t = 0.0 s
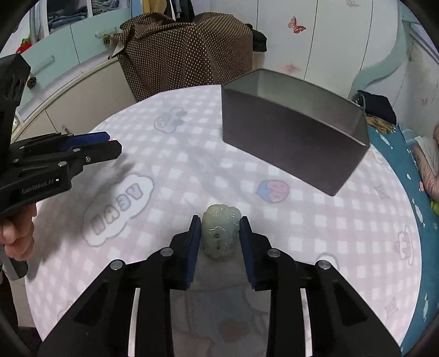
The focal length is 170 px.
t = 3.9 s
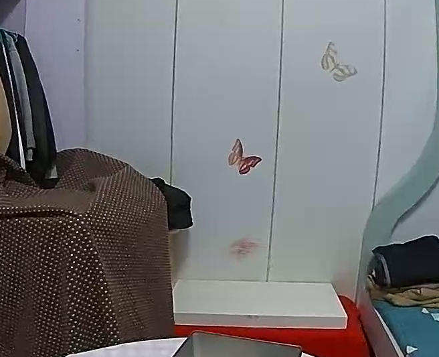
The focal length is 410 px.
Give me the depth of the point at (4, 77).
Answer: It's about 1222mm away.
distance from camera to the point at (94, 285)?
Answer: It's 853mm away.
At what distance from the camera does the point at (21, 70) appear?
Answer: About 1327mm.
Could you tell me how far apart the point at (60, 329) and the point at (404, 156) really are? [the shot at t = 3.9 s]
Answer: 1355mm or so.
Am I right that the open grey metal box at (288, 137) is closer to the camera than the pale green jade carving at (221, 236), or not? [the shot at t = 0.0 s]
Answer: no
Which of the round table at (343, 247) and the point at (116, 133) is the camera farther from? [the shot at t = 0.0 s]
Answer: The point at (116, 133), it's more distant.
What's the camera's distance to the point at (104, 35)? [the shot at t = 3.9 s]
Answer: I'd estimate 1536mm.
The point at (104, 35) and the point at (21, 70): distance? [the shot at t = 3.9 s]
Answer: Roughly 365mm.
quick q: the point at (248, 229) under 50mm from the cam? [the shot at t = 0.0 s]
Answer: no
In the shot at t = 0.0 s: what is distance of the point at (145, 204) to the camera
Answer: Approximately 148mm.
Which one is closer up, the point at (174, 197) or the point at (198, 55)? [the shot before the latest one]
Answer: The point at (174, 197), by the look of it.
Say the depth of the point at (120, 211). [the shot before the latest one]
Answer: Maybe 142mm.
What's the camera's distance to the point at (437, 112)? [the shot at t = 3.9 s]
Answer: The depth is 1464mm.
